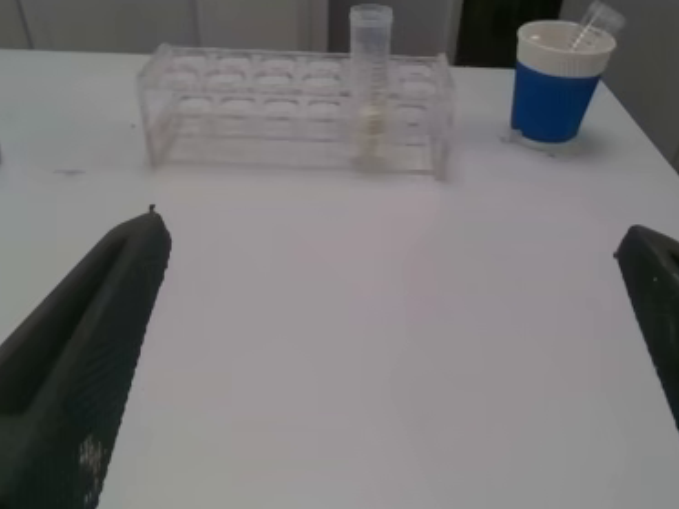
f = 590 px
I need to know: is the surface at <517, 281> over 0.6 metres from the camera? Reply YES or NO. NO
